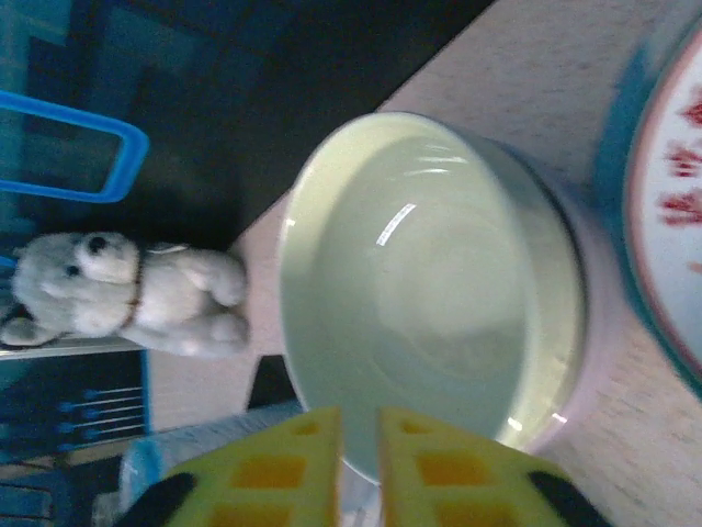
Operator: Give the 3D distance separating point (576, 228) and point (501, 175). In millimeters, please.
Robot: 37 millimeters.
Operator: What is the direct line distance between point (679, 67) and point (294, 378) (millimeters)?
Robot: 214 millimeters.
Operator: In this picture, how far from the camera is point (587, 425) (millimeters)?
Robot: 207 millimeters.
Operator: What is the distance between the camera and point (227, 434) (millimeters)?
Robot: 251 millimeters.
Operator: Which is closest to the camera between point (294, 378) and point (679, 67)?
Robot: Point (679, 67).
Operator: I'm trying to tell which is farther from the camera, point (576, 228) or point (490, 272).
Robot: Point (490, 272).
